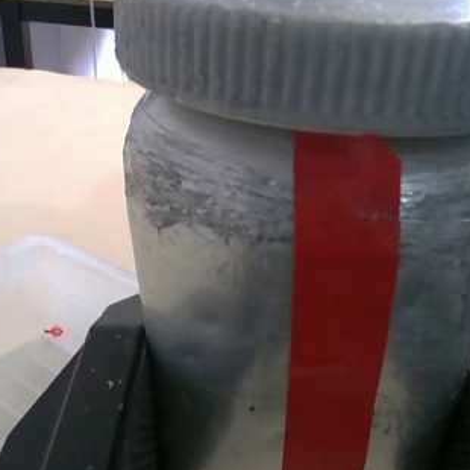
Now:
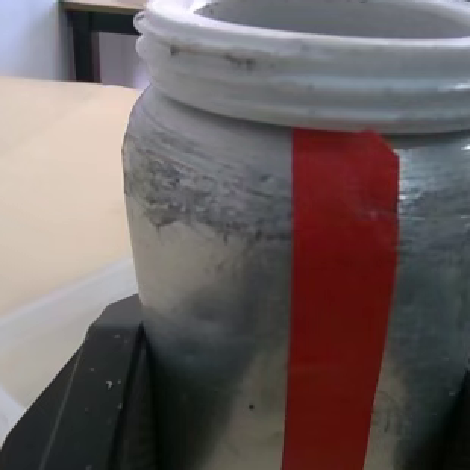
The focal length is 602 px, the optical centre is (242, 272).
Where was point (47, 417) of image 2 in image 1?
on the gripper
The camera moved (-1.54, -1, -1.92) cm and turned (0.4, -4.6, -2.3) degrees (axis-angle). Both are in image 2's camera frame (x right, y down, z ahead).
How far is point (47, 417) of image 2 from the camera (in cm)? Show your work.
In image 1: it moves with the camera, so can't triangulate
Estimated depth ≈ 6.5 cm
